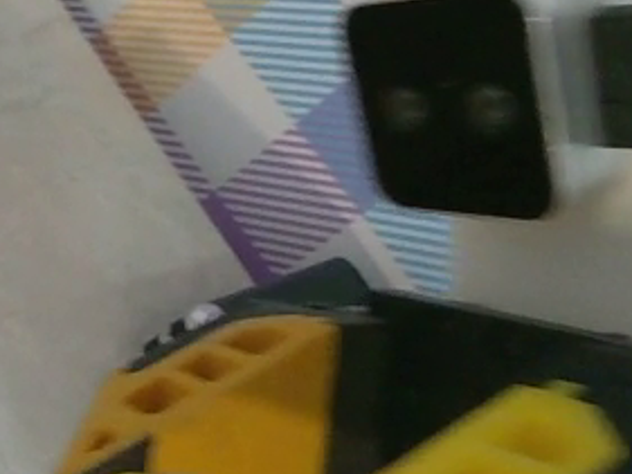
Between the point at (x=354, y=409) and the point at (x=302, y=131), which is at greater depth?

point at (x=302, y=131)

Who's farther from the camera here, the point at (x=95, y=147) or the point at (x=333, y=176)?

point at (x=333, y=176)

From this vantage point, how far off is the point at (x=136, y=290) in mm? No need to be exact. Leave out the unit.

540

Please compute the straight-line distance between the point at (x=239, y=68) and the point at (x=360, y=461). In mm, please. No need to be exact. Leave out the unit.

565

Now find how far the point at (x=333, y=176) is from the point at (x=136, y=290). In mm, please. No need to be exact. Leave out the unit.

212

